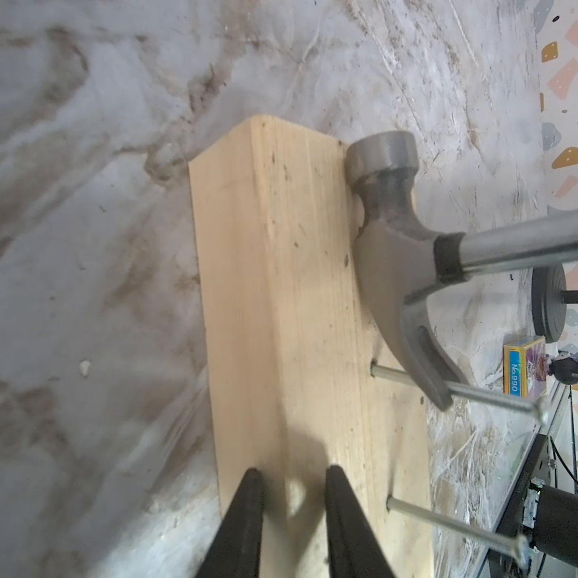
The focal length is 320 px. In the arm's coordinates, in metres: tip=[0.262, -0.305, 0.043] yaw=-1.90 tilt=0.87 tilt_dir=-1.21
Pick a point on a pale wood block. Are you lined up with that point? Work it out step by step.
Pale wood block: pixel (287, 300)
Where the gripper would land if it went straight down: (292, 484)
Offset right in the image ≈ -0.007 m
Offset up in the image ≈ 0.049 m
Image right, in the arm's axes = (cos(yaw), sin(yaw)) = (cos(-1.90), sin(-1.90)) = (-0.323, -0.946)
Image up, in the arm's axes = (-sin(yaw), cos(yaw)) = (0.946, -0.323)
Move = offset right × image right + offset up × image up = -0.007 × (-0.323, -0.946) + 0.049 × (0.946, -0.323) = (0.049, -0.009) m
New position = tip + move = (0.262, -0.305) + (0.049, -0.009) = (0.311, -0.314) m
Distance to move = √(0.049² + (-0.009)²) = 0.050 m
Lined up (within 0.02 m)? 0.050 ≥ 0.02, so no
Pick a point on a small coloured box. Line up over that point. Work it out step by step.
Small coloured box: pixel (524, 365)
Where the gripper would land if it went straight down: (292, 484)
Offset right in the image ≈ 0.321 m
Offset up in the image ≈ -0.002 m
Image right, in the arm's axes = (cos(yaw), sin(yaw)) = (cos(-1.90), sin(-1.90)) = (-0.323, -0.946)
Image up, in the arm's axes = (-sin(yaw), cos(yaw)) = (0.946, -0.323)
Move = offset right × image right + offset up × image up = 0.321 × (-0.323, -0.946) + (-0.002) × (0.946, -0.323) = (-0.106, -0.303) m
New position = tip + move = (0.262, -0.305) + (-0.106, -0.303) = (0.156, -0.608) m
Distance to move = √((-0.106)² + (-0.303)²) = 0.321 m
Lined up before the move (within 0.02 m)? 0.321 ≥ 0.02, so no
